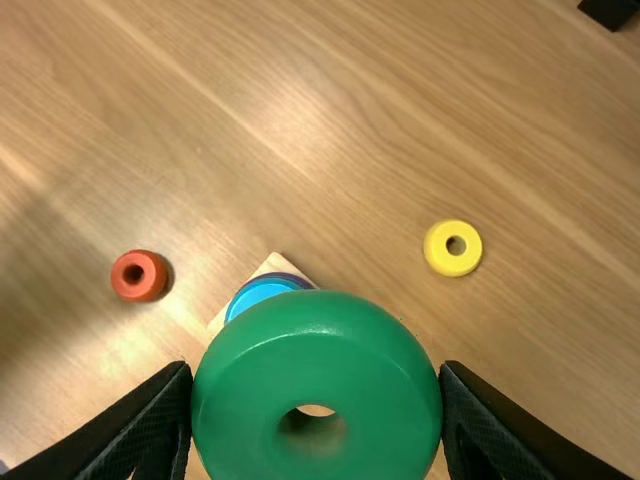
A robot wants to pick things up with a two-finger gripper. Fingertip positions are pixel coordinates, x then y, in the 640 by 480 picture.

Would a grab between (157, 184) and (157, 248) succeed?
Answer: No

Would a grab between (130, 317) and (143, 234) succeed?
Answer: Yes

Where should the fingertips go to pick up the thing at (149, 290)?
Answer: [[136, 313], [150, 239]]

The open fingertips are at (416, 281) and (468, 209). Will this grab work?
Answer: Yes

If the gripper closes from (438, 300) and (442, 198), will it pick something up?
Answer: Yes

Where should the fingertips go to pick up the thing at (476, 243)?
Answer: [[433, 212], [463, 287]]

